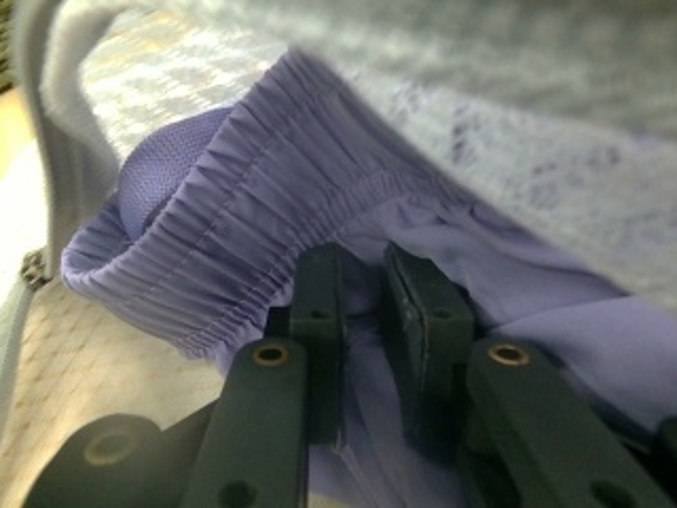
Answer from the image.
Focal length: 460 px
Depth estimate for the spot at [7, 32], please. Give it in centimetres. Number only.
18.3
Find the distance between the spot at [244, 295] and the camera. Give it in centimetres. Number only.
10.2
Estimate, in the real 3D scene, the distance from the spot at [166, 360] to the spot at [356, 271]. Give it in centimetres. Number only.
4.8
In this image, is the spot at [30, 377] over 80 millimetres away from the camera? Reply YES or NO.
YES
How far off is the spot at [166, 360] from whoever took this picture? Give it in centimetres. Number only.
10.3
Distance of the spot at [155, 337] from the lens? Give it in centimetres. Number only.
10.9
